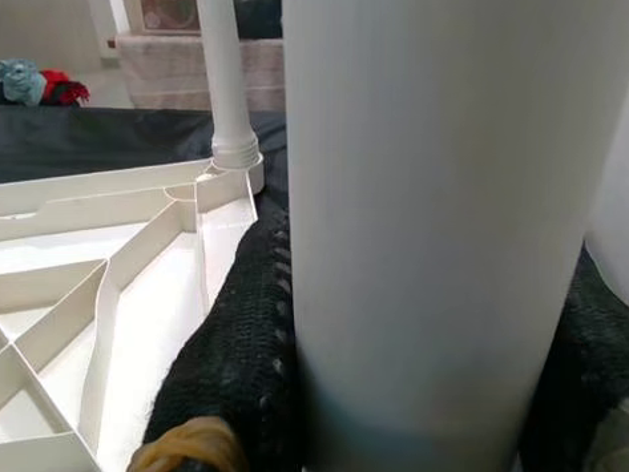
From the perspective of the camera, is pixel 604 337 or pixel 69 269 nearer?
pixel 604 337

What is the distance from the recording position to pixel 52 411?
35.9cm

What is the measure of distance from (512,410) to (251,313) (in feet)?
0.109

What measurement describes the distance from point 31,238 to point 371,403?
574mm

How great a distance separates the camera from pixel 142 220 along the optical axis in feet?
1.927

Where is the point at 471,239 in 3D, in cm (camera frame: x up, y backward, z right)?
(0.0, -5.3, 1.6)

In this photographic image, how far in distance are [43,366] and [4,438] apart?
5.7 cm

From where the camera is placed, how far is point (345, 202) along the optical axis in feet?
0.177

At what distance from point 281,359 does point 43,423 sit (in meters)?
0.362

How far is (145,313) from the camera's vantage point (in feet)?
1.505

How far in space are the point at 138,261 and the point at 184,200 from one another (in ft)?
0.340

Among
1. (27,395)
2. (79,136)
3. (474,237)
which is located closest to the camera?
(474,237)

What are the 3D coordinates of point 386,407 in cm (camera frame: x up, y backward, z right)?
(-1.9, -6.0, 0.8)

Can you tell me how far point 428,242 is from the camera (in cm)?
5.3

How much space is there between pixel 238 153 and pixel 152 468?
0.564 m

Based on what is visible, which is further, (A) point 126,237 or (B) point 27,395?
(A) point 126,237

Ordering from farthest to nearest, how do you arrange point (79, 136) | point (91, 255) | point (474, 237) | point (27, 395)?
point (79, 136) → point (91, 255) → point (27, 395) → point (474, 237)

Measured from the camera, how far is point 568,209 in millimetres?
55

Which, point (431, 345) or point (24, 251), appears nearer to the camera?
point (431, 345)

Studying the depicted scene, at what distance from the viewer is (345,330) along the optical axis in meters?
0.058

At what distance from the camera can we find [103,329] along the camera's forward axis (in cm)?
42.4

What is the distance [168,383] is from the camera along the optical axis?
6.2 centimetres

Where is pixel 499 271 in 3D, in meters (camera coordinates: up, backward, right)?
(-0.004, -0.053, 0.018)
